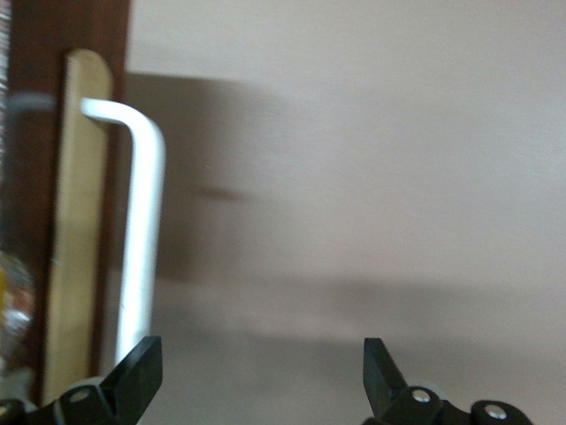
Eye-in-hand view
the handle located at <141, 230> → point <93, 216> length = 3.4 centimeters
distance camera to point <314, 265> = 29.3 centimeters
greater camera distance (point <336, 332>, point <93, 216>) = point <336, 332>
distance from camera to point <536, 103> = 27.3 centimeters
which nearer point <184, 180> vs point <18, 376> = point <18, 376>
